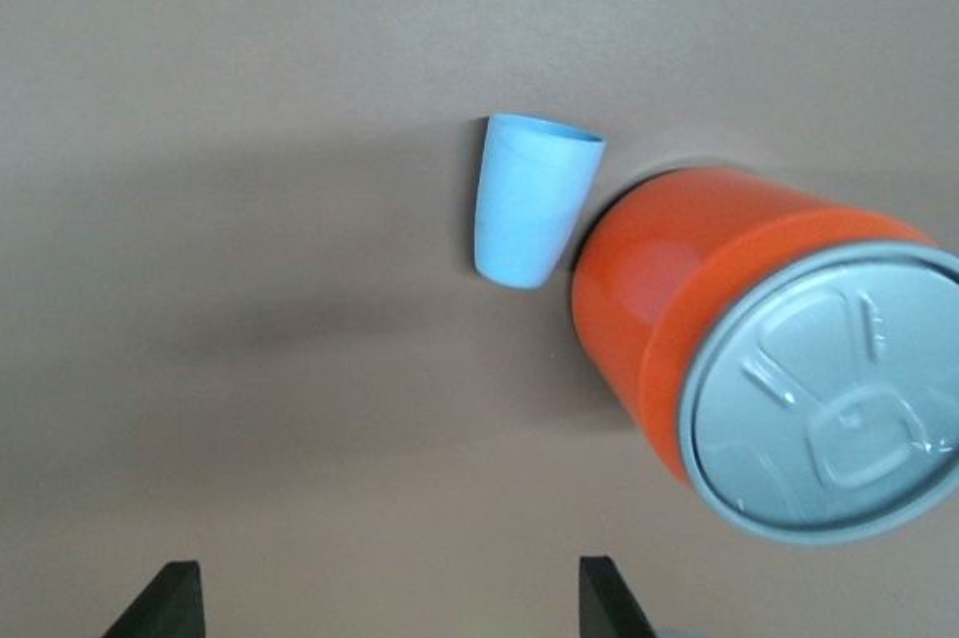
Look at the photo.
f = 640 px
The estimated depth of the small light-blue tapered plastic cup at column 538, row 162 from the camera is 400mm.
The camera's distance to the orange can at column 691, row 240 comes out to 353mm.
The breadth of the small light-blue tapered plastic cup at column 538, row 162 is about 70mm.
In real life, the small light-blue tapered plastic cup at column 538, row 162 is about 118mm long.
